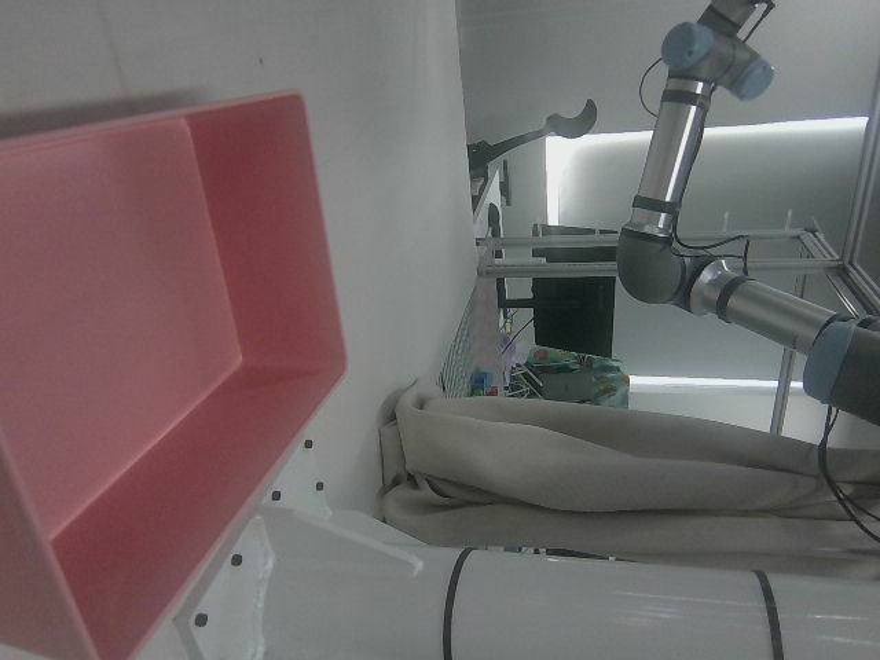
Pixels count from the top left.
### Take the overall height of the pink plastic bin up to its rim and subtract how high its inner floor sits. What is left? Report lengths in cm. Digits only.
9.8

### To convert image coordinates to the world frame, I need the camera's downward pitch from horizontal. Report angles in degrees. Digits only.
14

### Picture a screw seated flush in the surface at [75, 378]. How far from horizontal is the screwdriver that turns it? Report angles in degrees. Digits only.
89

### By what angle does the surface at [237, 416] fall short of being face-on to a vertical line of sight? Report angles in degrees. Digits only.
88

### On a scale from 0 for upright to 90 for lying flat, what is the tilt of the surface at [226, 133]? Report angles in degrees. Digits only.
0

